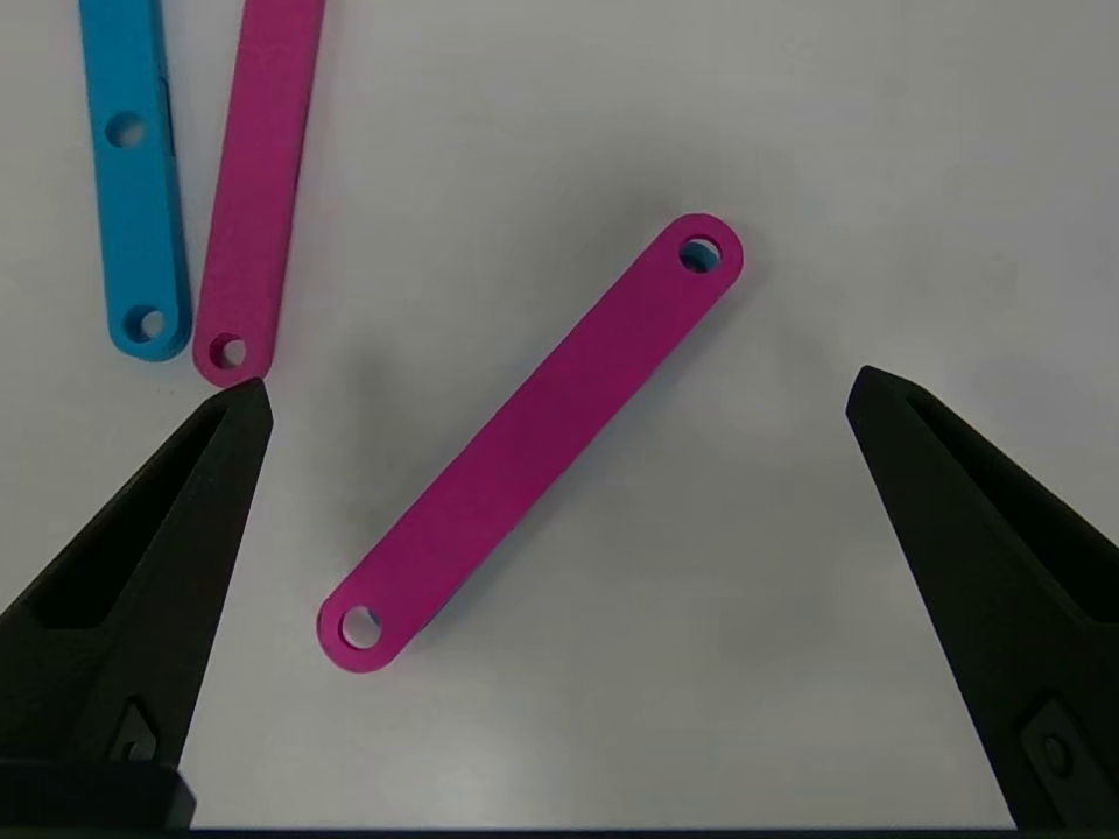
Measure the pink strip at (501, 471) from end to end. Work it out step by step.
Real size ≈ 13.0 cm
Opposite edges: (332, 658), (725, 226)
Apparent size = sqrt((725 - 332)^2 + (658 - 226)^2) = 584 px
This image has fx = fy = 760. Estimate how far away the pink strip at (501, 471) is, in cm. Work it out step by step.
Depth = focal length * real size / apparent size = 760 * 13.0 / 584 = 16.9 cm
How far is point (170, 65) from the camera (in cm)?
19.8
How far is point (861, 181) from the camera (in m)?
0.184
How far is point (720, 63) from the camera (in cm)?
18.9
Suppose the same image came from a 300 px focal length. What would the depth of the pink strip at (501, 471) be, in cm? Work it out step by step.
Depth = focal length * real size / apparent size = 300 * 13.0 / 584 = 6.7 cm
